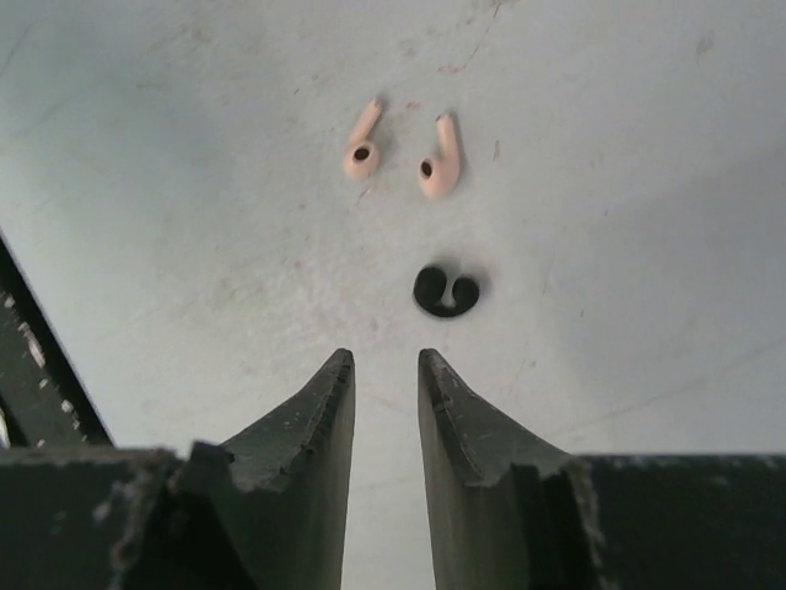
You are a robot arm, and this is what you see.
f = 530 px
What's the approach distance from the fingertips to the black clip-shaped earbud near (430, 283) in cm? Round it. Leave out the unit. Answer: 6
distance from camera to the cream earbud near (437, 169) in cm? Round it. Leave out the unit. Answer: 21
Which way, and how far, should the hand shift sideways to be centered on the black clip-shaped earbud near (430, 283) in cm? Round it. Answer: 2 to the right
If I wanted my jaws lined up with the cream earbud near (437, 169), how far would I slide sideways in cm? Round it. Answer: 2 to the right
